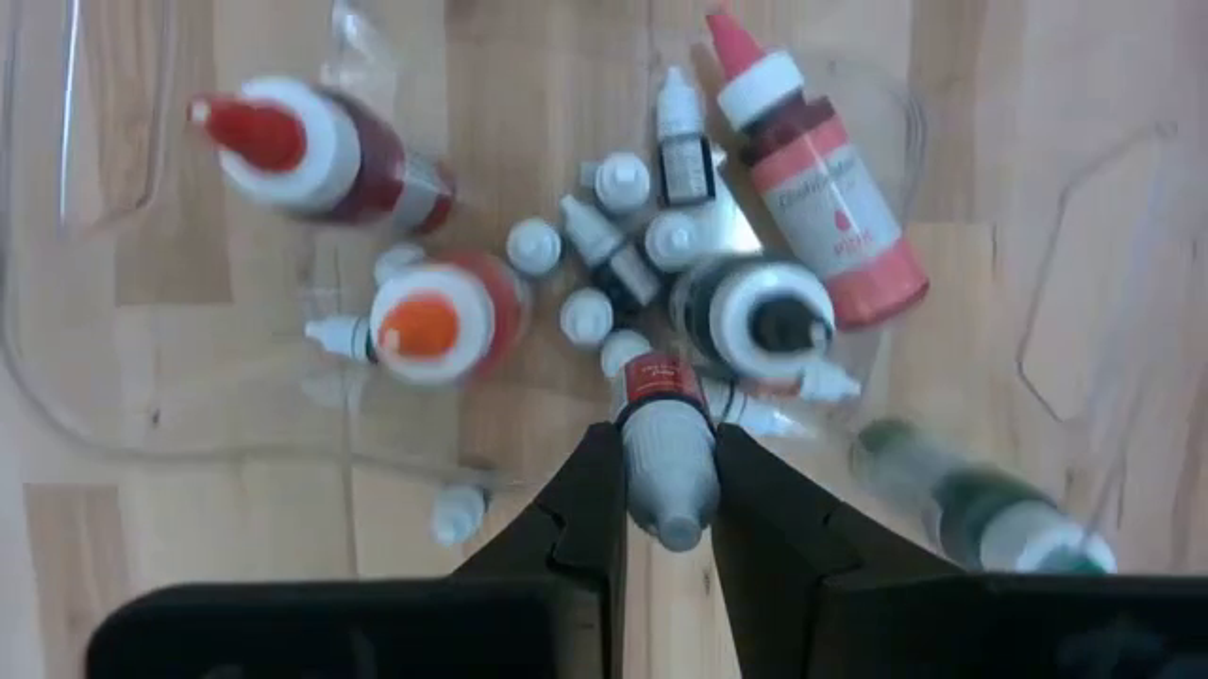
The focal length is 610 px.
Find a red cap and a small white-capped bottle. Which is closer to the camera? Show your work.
Red cap: at (250, 129), depth ≈ 12.3 cm
Small white-capped bottle: at (686, 151), depth ≈ 21.3 cm
Comparison: 12.3 < 21.3
Closer: red cap
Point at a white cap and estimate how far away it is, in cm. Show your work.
Location: (535, 242)
Edge pixels: (525, 271), (543, 219)
Apparent size = √((543 − 525)² + (271 − 219)²) = 55 px
Actual size ≈ 1.7 cm
Depth = focal length × actual size / apparent size = 610 × 1.7 / 55 = 18.9 cm
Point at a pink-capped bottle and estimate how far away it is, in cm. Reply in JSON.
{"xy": [812, 178], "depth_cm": 19.9}
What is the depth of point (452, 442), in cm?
24.6
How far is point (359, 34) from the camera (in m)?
0.224
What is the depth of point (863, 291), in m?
0.204
